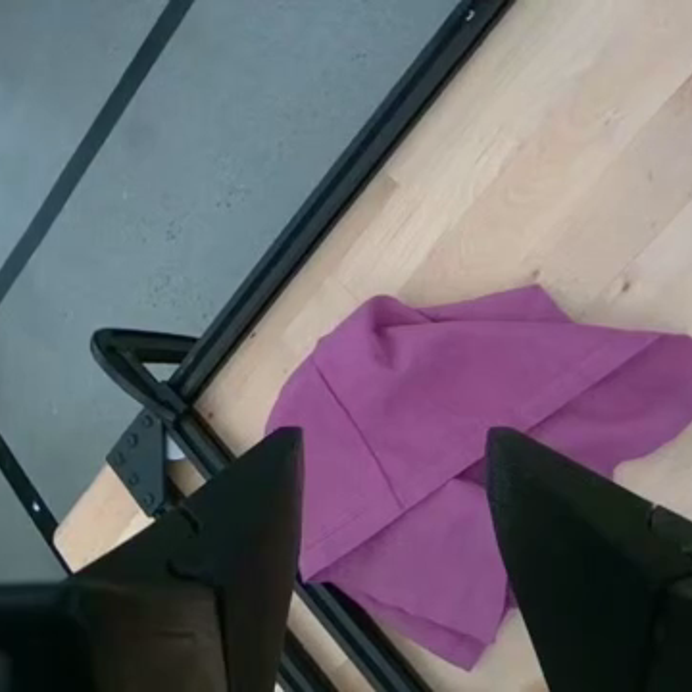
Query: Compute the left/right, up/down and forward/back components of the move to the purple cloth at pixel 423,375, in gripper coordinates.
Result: It's 3.7 cm to the right, 8.1 cm down and 24.0 cm forward in the gripper's frame.
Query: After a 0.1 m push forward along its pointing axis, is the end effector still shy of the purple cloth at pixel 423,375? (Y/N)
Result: Y
